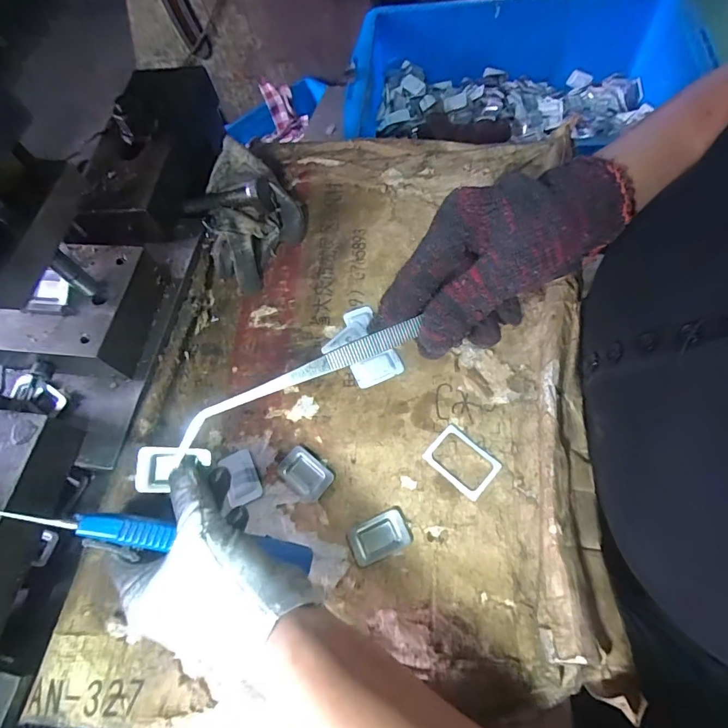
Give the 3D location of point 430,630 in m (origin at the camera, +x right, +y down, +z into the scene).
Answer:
(0.042, 0.169, 0.274)

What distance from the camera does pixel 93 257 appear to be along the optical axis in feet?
1.148

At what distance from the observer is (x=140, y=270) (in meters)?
0.360

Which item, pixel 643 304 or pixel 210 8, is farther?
pixel 210 8

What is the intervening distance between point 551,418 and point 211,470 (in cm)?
22.4

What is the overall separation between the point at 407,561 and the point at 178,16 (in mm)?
1716

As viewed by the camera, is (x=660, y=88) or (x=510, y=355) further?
(x=660, y=88)

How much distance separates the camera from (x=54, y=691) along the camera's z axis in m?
0.269

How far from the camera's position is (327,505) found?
0.313 metres

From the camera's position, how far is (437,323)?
260 mm

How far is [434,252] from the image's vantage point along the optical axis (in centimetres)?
25.3

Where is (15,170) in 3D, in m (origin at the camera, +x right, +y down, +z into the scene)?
(-0.209, -0.116, 0.258)

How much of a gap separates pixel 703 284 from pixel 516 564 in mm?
198

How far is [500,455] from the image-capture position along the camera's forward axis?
31.9 centimetres

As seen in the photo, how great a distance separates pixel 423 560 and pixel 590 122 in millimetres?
736

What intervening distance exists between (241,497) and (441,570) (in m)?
0.152

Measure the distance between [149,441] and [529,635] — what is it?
0.296 meters

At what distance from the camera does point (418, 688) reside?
0.215 meters

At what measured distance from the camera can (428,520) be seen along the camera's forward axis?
30.3 centimetres

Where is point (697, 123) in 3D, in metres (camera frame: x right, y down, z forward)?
(0.226, -0.163, 0.291)

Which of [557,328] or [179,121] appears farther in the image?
[179,121]

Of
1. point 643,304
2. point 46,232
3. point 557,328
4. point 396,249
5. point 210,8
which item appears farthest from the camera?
point 210,8

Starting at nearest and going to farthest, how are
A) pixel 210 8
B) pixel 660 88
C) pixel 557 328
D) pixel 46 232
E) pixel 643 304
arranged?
pixel 643 304, pixel 46 232, pixel 557 328, pixel 660 88, pixel 210 8
